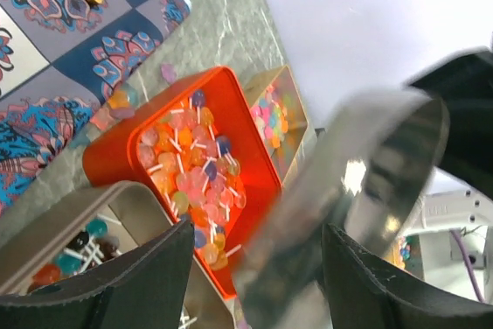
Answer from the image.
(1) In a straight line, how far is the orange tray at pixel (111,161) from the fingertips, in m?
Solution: 0.159 m
